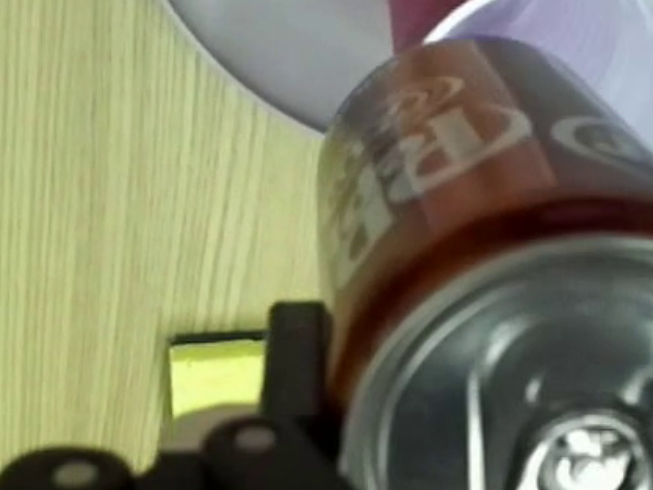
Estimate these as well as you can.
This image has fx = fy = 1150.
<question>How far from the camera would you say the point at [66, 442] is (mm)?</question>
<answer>514</answer>
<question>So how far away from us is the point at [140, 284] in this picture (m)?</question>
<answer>0.474</answer>
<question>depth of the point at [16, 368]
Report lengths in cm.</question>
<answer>49.0</answer>
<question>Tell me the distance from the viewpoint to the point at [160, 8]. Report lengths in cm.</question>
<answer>41.4</answer>
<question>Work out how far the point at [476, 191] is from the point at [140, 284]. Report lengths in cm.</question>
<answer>34.7</answer>
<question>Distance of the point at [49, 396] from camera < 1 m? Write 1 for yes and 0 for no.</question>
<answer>1</answer>
